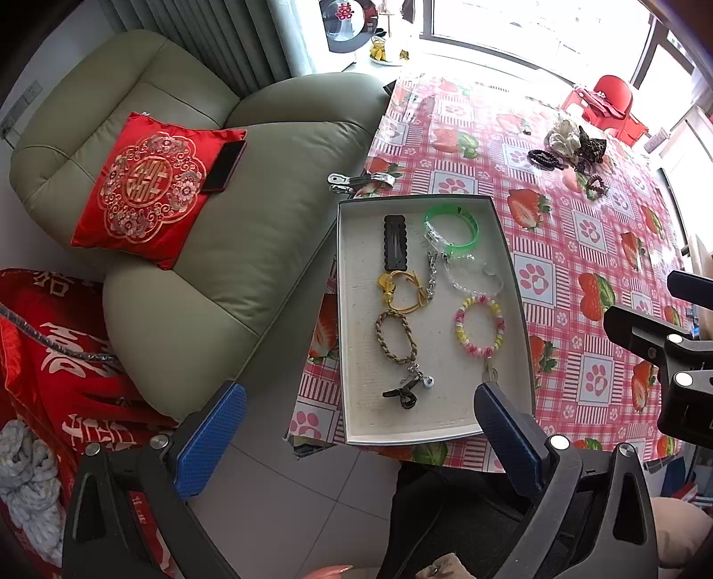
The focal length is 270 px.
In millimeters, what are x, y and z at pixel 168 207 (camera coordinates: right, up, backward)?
(-449, 227, -505)

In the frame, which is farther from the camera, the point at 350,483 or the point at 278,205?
the point at 350,483

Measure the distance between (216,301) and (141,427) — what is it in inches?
16.93

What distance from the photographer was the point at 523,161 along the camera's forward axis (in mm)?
387

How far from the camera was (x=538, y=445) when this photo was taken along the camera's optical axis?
0.208 feet

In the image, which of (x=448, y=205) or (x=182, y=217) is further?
(x=182, y=217)

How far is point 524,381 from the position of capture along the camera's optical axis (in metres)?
0.268

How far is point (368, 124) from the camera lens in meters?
0.567

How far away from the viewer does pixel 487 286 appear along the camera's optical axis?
0.321 metres

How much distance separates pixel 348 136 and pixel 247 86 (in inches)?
23.87

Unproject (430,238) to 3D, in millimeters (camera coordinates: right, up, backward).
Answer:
(92, 85, -340)

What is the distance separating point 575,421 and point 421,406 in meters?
0.224

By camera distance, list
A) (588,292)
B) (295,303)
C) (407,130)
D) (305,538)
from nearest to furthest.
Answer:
(588,292) → (407,130) → (295,303) → (305,538)

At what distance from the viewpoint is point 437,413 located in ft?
0.935

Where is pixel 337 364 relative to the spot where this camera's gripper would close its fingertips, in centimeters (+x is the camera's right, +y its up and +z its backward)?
(-2.5, -3.5, -18.1)

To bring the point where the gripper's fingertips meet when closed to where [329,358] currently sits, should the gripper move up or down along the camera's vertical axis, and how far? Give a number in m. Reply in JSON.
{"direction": "down", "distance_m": 0.027}

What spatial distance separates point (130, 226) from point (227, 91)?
0.626 meters

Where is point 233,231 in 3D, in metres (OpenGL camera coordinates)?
(-0.259, 0.150, -0.511)

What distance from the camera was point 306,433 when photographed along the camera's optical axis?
0.279 metres

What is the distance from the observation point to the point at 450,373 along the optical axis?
0.969ft

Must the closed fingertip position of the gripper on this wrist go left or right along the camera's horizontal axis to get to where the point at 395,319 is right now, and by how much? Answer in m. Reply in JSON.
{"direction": "right", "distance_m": 0.042}

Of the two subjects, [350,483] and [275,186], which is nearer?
[275,186]

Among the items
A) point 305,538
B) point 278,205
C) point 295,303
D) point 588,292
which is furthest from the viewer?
point 305,538

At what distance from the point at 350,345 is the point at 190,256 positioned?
17.80 inches

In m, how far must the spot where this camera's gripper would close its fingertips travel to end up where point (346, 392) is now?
0.168

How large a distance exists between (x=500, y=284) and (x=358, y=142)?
1.511 ft

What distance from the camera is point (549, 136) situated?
39.7 cm
